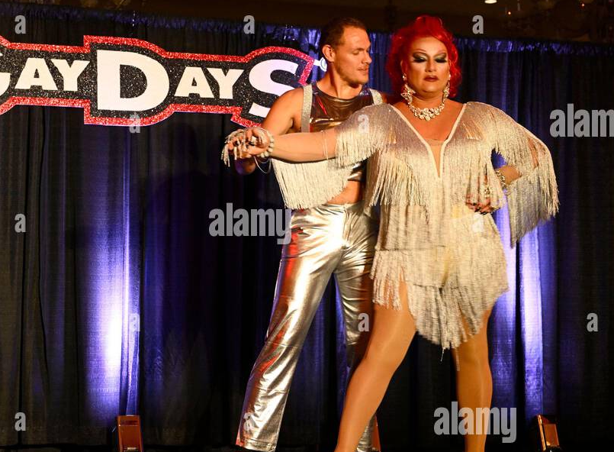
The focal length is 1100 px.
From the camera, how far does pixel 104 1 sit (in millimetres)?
10921

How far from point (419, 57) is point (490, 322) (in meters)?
2.35

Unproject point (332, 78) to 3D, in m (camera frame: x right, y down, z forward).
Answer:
(0.09, -0.52, 3.87)

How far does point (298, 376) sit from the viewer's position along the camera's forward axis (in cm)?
532

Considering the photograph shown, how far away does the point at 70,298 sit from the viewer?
5.09m

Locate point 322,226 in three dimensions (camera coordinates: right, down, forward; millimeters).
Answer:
(51, 2, 3705)

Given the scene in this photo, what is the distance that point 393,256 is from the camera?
3484 mm

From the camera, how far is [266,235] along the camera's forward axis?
5393 mm

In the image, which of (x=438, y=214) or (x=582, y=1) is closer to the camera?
(x=438, y=214)

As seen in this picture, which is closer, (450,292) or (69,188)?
(450,292)

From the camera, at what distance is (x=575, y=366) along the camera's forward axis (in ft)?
18.7

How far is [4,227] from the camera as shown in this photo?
501cm

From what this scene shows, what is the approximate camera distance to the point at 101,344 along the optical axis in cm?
508

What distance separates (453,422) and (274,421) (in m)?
2.10

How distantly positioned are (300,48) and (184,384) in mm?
1758

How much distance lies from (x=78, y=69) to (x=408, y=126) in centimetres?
217

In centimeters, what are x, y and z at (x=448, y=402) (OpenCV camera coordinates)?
(71, 89, 558)

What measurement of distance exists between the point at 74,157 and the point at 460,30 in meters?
8.01

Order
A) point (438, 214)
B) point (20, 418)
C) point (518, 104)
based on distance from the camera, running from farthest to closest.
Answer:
point (518, 104)
point (20, 418)
point (438, 214)

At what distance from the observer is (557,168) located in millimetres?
5790

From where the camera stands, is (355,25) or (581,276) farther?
(581,276)

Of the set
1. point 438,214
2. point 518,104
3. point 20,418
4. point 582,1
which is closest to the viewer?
point 438,214

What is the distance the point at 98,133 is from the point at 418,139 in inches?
84.3
